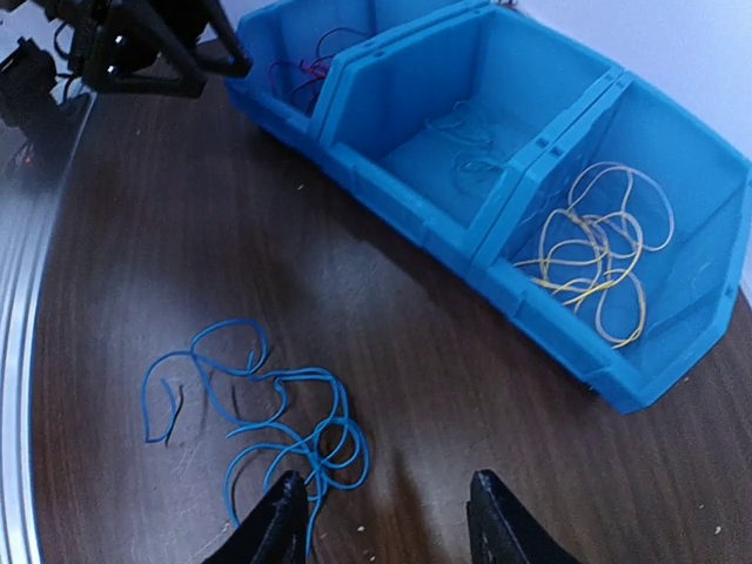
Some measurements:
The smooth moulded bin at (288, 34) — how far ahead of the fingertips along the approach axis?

0.363 m

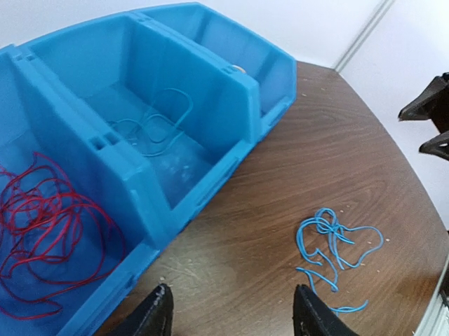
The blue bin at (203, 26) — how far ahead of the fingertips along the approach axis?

0.362 m

